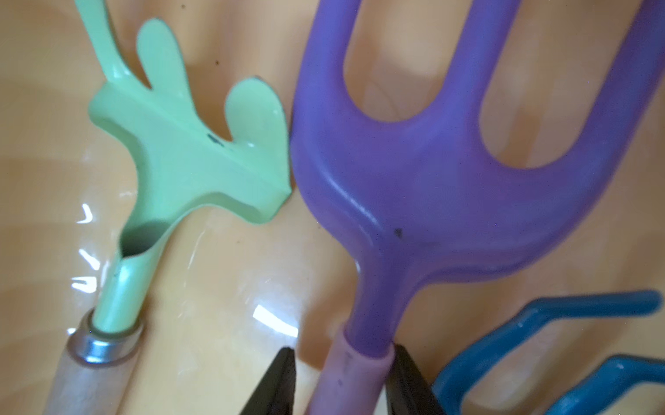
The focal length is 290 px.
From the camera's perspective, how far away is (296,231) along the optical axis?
0.100 m

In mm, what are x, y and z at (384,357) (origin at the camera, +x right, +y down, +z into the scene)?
(14, 38, 81)

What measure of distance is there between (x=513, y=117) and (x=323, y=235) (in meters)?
0.065

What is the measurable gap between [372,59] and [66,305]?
0.140 meters

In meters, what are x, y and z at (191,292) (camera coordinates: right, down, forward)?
(-0.053, 0.030, 0.114)

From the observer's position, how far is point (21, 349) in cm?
11.6

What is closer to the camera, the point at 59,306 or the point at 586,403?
the point at 586,403

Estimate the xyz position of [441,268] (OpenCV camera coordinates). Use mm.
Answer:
(28, 15, 75)

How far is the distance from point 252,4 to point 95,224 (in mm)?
89

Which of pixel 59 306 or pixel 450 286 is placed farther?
pixel 59 306

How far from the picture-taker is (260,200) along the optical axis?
0.300ft

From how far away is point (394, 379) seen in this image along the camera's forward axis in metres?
0.081

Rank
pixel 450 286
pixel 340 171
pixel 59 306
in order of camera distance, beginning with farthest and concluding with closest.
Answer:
pixel 59 306
pixel 450 286
pixel 340 171

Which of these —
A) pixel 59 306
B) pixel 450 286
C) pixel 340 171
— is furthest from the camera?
pixel 59 306

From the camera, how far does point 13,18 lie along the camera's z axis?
0.277 ft

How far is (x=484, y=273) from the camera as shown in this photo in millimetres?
78

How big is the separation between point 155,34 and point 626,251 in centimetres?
14.0

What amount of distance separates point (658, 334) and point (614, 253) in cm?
2.6

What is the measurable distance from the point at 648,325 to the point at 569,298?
0.022 meters

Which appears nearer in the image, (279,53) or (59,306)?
(279,53)

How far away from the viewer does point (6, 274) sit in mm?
103

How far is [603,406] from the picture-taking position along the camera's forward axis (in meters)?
0.086

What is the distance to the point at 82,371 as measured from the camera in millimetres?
106
